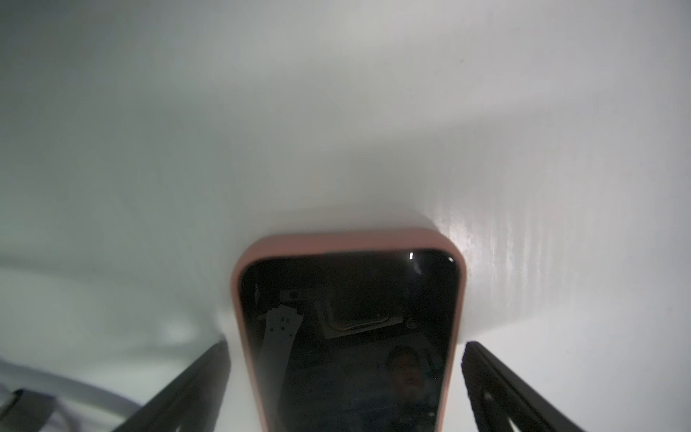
- Point (x=166, y=254) — depth in cm?
- 7.8 cm
- depth of point (x=188, y=373)
Give it in cm.
- 7.5 cm
- What's the camera depth reading for point (x=460, y=261) in cm?
- 7.4 cm
- I need to know if point (x=102, y=163) is closer than 4.2 cm to the camera. Return a boolean.
- false
